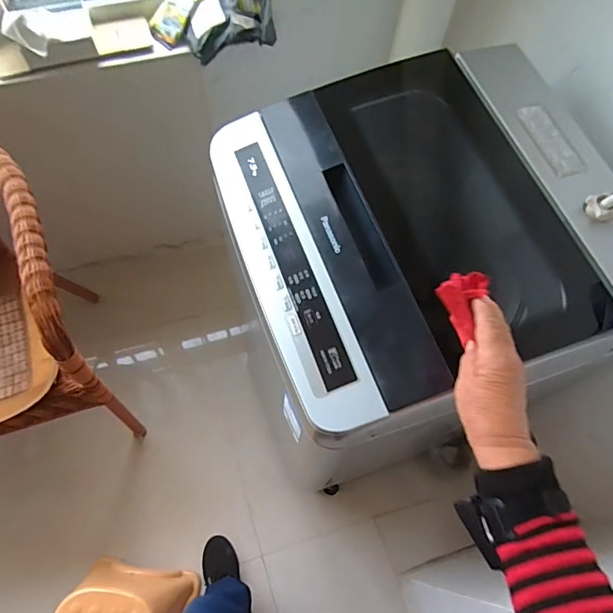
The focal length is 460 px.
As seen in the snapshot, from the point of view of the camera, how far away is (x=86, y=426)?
54.17 inches

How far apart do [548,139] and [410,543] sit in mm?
1064

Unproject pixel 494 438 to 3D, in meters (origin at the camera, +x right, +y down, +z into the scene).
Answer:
(0.171, 0.122, 0.408)

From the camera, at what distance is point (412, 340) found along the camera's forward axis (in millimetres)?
614

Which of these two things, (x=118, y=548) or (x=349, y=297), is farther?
(x=118, y=548)

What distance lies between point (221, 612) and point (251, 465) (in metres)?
0.60

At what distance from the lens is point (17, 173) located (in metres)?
0.94

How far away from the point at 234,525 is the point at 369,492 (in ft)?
1.34

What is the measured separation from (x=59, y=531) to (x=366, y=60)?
150.5cm

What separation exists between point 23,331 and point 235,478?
698 mm

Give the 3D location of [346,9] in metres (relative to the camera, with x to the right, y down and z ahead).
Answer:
(0.084, -0.638, 1.090)

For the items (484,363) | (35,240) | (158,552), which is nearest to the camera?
(484,363)

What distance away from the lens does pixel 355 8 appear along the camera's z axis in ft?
3.57

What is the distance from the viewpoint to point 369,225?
0.69 m

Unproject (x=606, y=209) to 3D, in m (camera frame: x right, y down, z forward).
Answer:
(0.428, -0.133, 0.685)

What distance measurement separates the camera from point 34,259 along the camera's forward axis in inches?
34.40

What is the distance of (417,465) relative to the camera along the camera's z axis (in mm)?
1289

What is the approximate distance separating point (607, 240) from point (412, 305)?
365mm

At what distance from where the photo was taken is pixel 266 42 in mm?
1120

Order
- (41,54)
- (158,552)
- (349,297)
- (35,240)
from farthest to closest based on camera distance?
(158,552)
(41,54)
(35,240)
(349,297)

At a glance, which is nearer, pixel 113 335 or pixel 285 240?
pixel 285 240

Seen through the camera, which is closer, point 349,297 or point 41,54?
point 349,297

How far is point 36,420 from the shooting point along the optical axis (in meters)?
1.04
